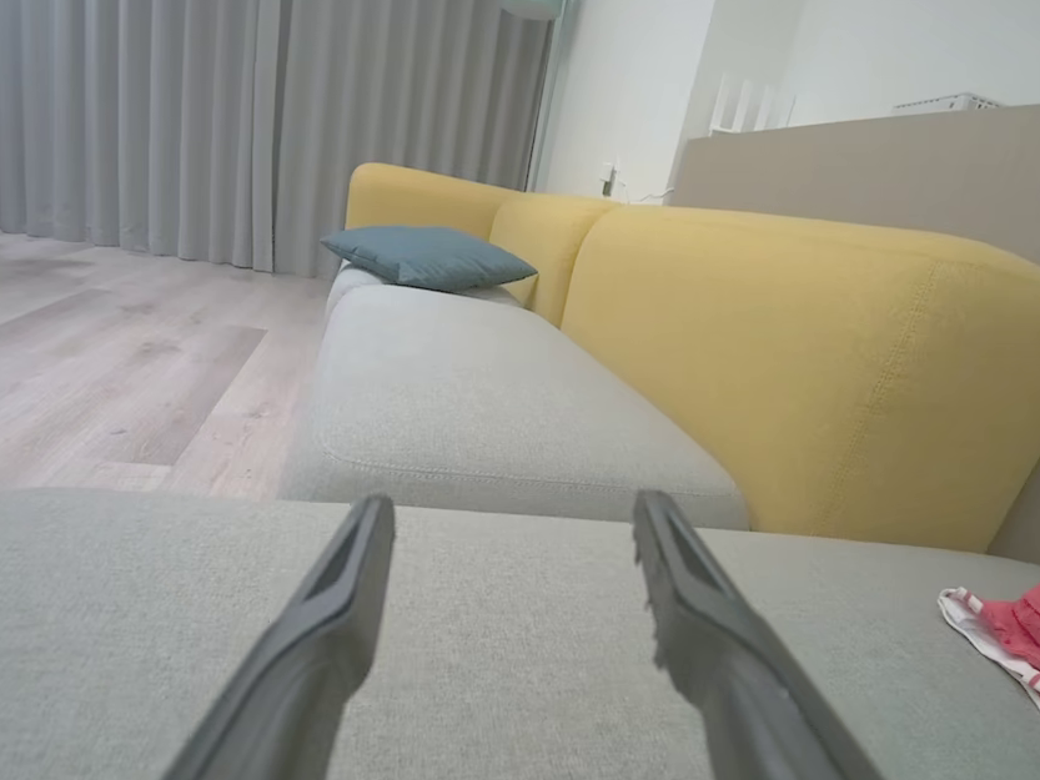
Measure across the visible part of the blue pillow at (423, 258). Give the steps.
True size ≈ 55.1 cm
Endpoints: (339, 255), (525, 262)
Apparent size = √((525 - 339)² + (262 - 255)²) = 186 px
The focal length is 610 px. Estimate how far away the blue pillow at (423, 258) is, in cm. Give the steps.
Depth = focal length · true size / apparent size = 610 · 55.1 / 186 = 180.7 cm
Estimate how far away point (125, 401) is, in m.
1.469
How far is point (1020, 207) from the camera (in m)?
0.807
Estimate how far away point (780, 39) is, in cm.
173.4
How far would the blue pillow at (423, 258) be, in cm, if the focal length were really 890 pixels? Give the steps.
Depth = focal length · true size / apparent size = 890 · 55.1 / 186 = 263.7 cm
